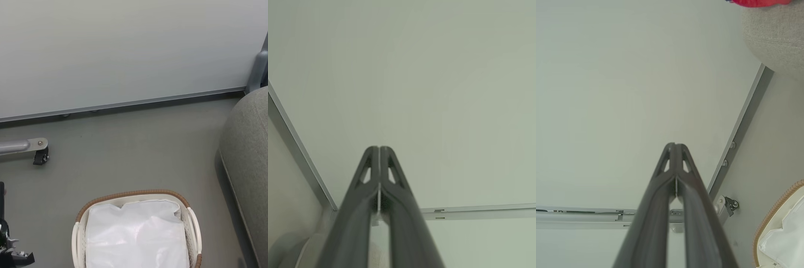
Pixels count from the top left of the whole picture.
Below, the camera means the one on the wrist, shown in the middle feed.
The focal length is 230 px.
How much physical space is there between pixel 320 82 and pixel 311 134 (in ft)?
0.61

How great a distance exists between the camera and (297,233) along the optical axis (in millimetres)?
767

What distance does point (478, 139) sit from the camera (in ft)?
2.30

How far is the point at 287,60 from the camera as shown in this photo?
576 millimetres

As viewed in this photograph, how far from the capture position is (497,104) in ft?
2.06

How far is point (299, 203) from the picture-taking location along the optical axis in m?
0.80

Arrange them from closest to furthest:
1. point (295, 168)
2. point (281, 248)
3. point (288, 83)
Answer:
1. point (288, 83)
2. point (281, 248)
3. point (295, 168)

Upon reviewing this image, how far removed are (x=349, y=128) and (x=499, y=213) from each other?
634 mm

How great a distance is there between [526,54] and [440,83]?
0.19 metres

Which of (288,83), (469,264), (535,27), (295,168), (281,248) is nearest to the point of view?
(535,27)

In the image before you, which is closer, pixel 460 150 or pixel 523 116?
pixel 523 116

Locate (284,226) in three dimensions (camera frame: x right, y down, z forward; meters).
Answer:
(-0.380, 0.300, 0.702)

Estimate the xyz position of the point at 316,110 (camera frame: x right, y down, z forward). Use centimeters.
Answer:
(-24.8, -7.2, 66.2)

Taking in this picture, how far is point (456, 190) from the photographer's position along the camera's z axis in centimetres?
83.3

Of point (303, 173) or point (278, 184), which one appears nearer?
point (278, 184)

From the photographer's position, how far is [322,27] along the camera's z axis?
1.737 feet

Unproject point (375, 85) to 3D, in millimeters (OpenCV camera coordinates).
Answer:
(-68, -128, 613)

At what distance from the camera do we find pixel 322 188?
2.817ft

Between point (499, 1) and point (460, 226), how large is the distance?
2.529ft

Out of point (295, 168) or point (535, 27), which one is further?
point (295, 168)

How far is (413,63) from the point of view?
57.5 centimetres

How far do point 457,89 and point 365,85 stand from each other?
238mm

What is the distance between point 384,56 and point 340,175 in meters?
0.46
